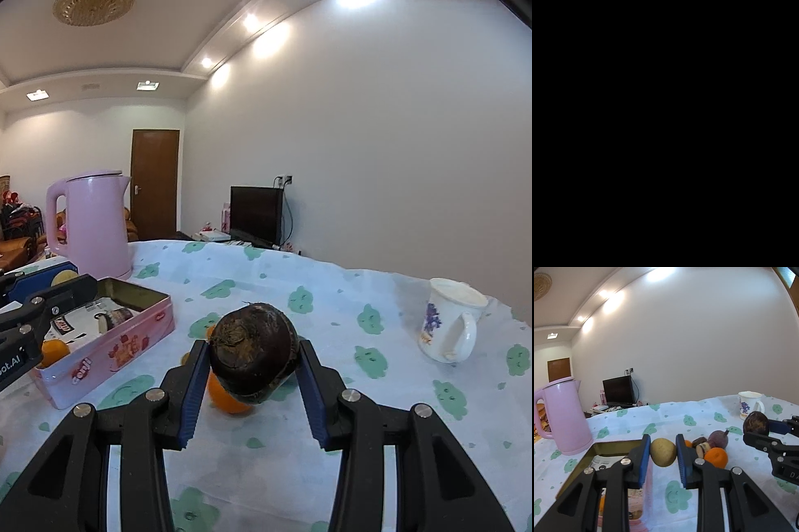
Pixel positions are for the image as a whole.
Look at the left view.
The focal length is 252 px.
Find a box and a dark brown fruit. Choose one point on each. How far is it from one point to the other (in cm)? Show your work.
Box: at (113, 352), depth ~ 22.6 cm
Dark brown fruit: at (253, 352), depth ~ 10.1 cm
Gap across the image ~ 15.2 cm
Depth gap = 22.6 - 10.1 = 12.5 cm
Distance = sqrt(gap across the image**2 + depth gap**2) = sqrt(15.2**2 + 12.5**2) = 19.7 cm
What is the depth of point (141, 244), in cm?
56.1
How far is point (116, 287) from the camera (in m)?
0.366
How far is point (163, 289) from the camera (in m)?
0.449
